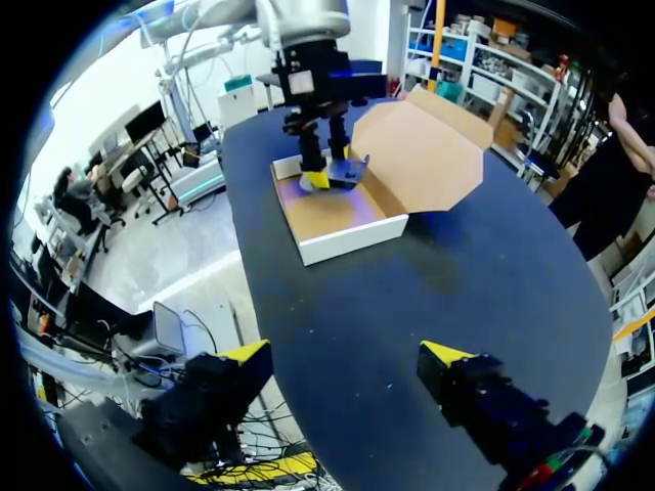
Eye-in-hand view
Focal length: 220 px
What distance is the table at pixel x=430, y=277 from the camera at, in centimetres? Use a full sentence.
=> The table at pixel x=430, y=277 appears at a camera distance of 26.1 centimetres.
Tell which is farther away: the point at x=241, y=126 or the point at x=315, y=262. Use a full sentence.
=> Of the point at x=241, y=126 and the point at x=315, y=262, the more remote from the camera is the point at x=241, y=126.
How much farther from the viewer is the point at x=231, y=323 than the point at x=325, y=208, in centimetres? Use a full sentence.
=> The depth gap between the point at x=325, y=208 and the farther point at x=231, y=323 is 55.4 centimetres.
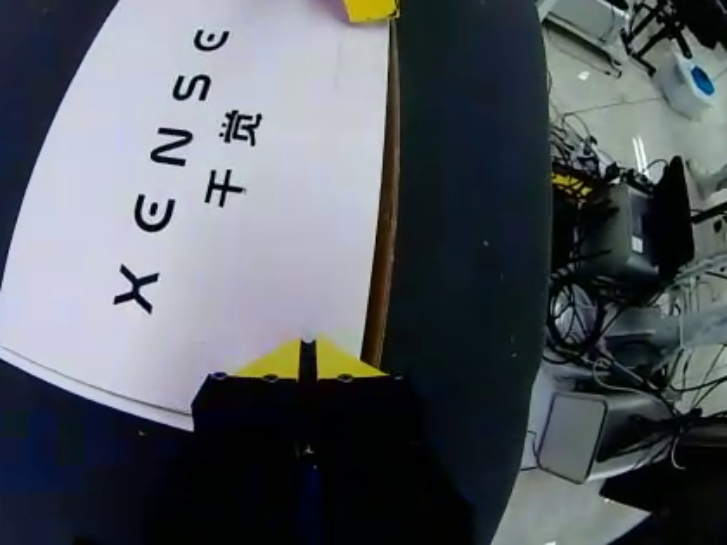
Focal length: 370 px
What distance is the point at x=559, y=82 from the camera at, in centimetres? Use a full sentence.
=> The point at x=559, y=82 appears at a camera distance of 123.5 centimetres.
Tell which is farther away: the point at x=82, y=239 or the point at x=554, y=108. Use a full sentence.
=> Of the point at x=82, y=239 and the point at x=554, y=108, the more remote from the camera is the point at x=554, y=108.
